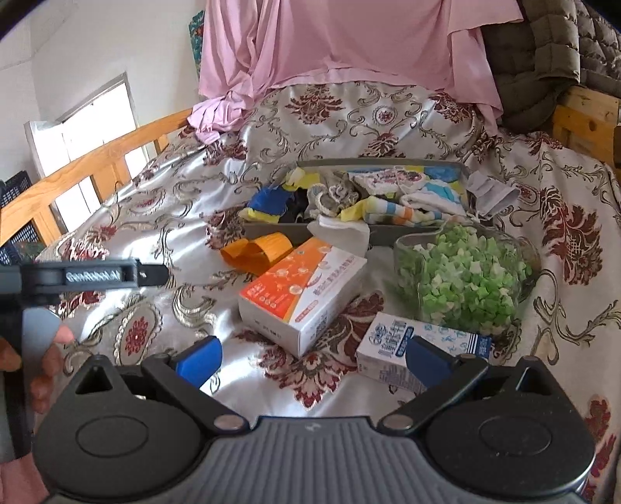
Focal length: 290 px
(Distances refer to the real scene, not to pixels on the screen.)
Between pixel x=179, y=484 and pixel x=487, y=349, what's the distance?
Approx. 24.1 cm
camera to pixel x=281, y=327 distance pls
Approx. 25.4 cm
How long would a straight line from pixel x=281, y=327 to pixel x=498, y=245 be?
Approx. 24.3 cm
Tell me: pixel x=158, y=281 or pixel x=179, y=484, which is nearer the camera?
Pixel x=179, y=484
Is it the case that pixel x=300, y=71 is closer to the camera than pixel x=498, y=245?
No
